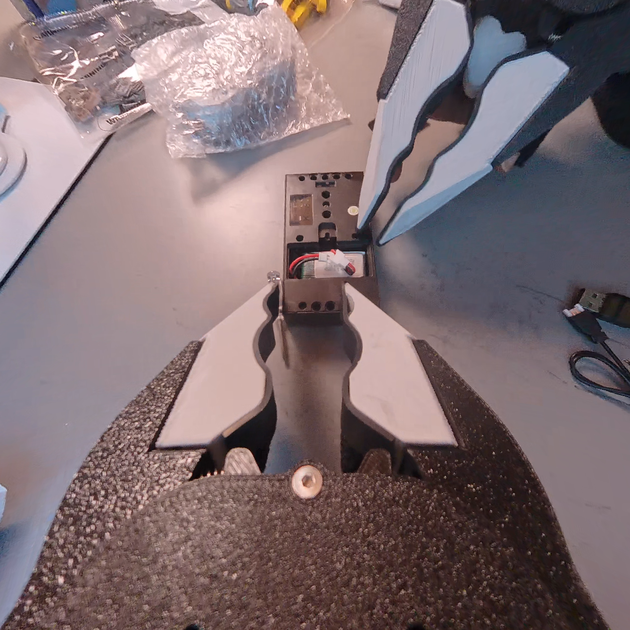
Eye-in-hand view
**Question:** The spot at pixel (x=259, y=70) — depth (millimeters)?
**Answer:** ~203 mm

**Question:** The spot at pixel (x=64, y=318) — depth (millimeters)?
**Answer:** ~179 mm

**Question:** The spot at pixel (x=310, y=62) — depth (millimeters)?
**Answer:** ~224 mm

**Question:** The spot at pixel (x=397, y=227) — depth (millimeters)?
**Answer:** ~153 mm

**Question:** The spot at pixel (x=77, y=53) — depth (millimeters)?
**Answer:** ~248 mm

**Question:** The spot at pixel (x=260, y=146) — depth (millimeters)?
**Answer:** ~227 mm

